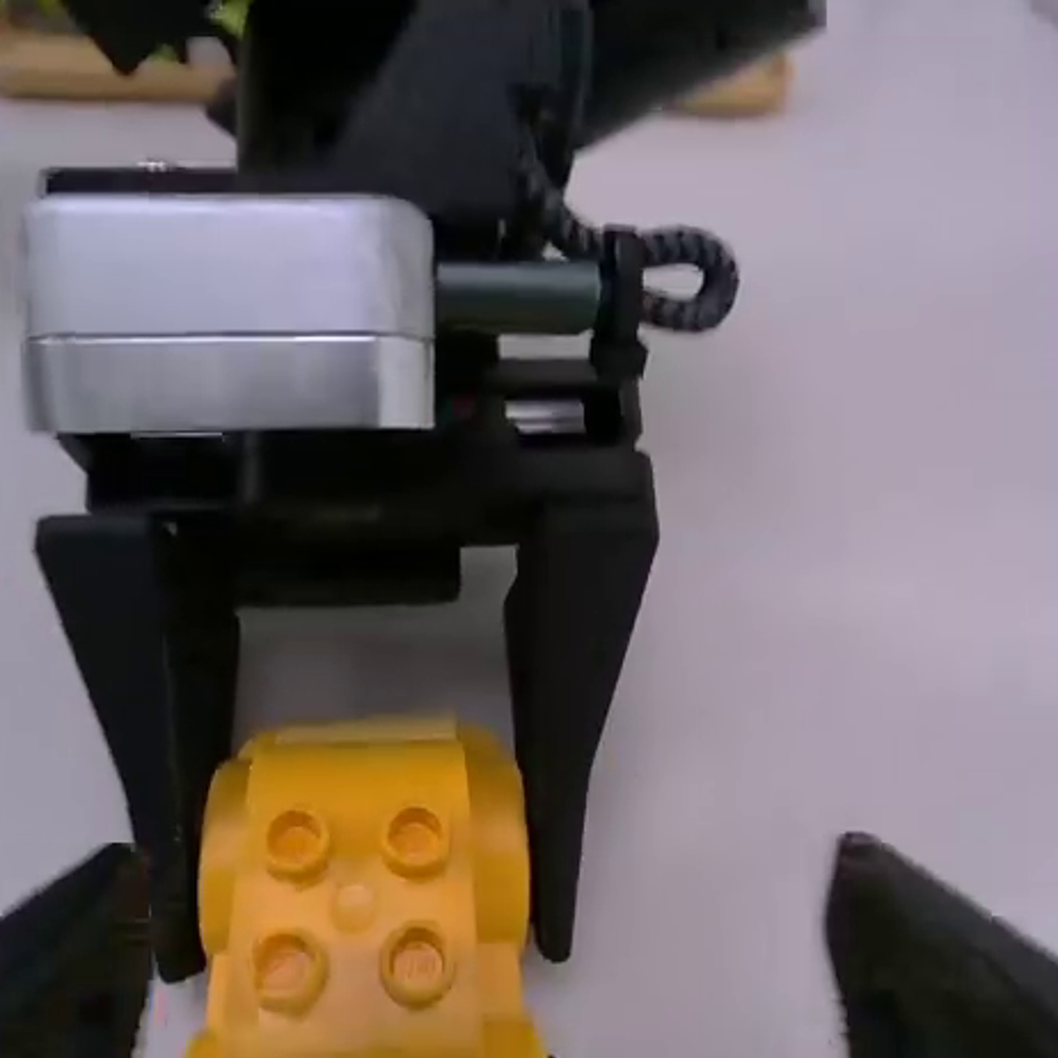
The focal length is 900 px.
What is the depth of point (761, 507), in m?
0.253
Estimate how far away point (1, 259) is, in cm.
31.1
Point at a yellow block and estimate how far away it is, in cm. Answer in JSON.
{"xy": [365, 871], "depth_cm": 12.4}
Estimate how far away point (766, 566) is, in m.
0.239
